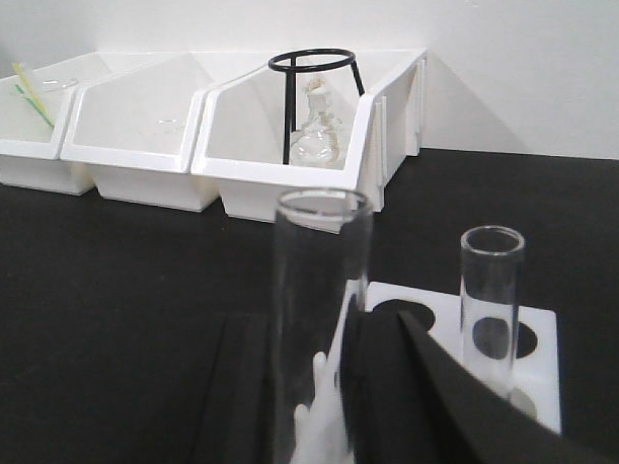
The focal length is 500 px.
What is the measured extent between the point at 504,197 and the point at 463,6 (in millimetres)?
200

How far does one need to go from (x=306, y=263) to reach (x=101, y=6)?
28.22 inches

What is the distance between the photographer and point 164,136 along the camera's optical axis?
24.08 inches

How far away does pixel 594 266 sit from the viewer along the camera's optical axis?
367 millimetres

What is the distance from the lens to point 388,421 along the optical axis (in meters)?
0.077

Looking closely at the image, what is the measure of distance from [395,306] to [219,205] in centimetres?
30.9

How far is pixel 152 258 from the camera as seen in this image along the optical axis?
1.394 feet

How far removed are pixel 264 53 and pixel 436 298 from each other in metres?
0.491

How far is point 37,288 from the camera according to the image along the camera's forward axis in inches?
15.87

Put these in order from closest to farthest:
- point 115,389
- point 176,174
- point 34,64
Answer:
point 115,389, point 176,174, point 34,64

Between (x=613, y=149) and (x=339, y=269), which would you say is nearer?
(x=339, y=269)

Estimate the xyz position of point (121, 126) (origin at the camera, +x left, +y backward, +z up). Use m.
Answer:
(0.207, -0.553, 0.117)

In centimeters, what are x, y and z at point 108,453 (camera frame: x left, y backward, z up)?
(10.3, -26.6, -11.4)

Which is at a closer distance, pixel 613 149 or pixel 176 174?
pixel 176 174

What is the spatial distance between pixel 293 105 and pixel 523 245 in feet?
1.154

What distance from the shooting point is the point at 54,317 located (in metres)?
0.369

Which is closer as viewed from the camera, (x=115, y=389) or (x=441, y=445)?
(x=441, y=445)

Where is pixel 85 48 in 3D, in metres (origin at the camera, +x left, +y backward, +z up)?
(0.326, -0.731, 0.268)

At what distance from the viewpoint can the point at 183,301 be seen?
0.371 m

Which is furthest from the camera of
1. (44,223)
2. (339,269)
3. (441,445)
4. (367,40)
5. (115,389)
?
(367,40)

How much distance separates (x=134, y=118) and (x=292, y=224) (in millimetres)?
522

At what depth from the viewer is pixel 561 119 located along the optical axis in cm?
51.9

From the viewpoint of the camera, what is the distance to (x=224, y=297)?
37.1 centimetres
